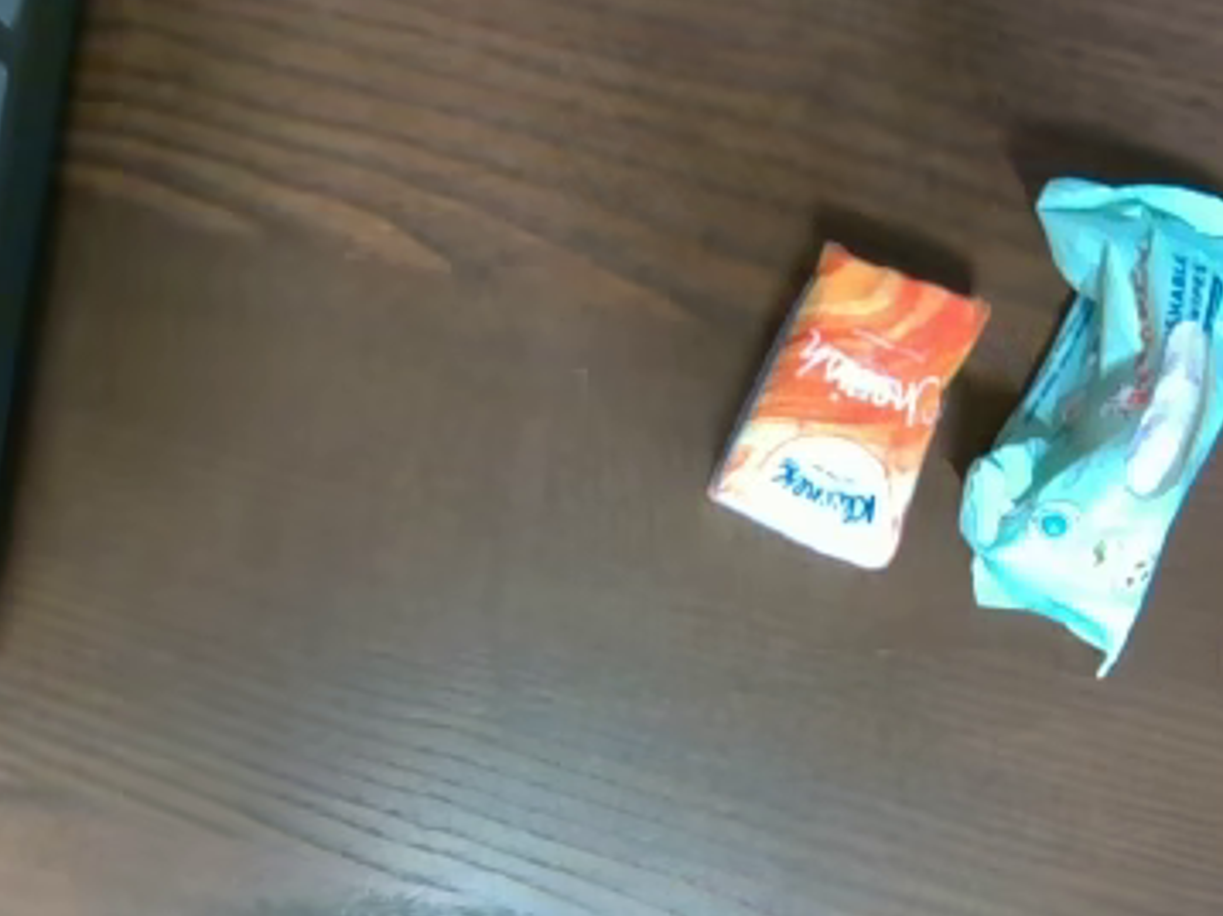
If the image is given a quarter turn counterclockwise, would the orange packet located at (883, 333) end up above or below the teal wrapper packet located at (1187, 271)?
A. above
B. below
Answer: B
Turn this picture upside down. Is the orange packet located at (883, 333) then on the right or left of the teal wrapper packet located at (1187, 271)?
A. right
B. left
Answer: A
